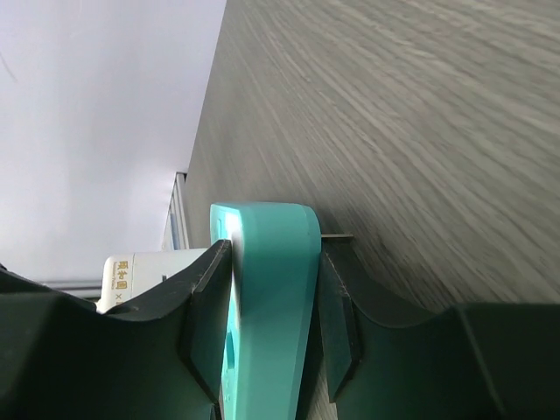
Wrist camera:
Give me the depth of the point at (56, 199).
around 20.5 in

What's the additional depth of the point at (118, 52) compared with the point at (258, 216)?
around 10.9 in

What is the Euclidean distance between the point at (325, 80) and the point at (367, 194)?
around 2.7 in

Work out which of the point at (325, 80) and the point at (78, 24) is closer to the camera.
the point at (325, 80)

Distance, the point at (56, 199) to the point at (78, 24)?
around 10.5 in

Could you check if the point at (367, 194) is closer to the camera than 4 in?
no

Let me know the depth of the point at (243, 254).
around 4.7 in

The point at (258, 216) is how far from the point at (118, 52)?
around 15.1 in

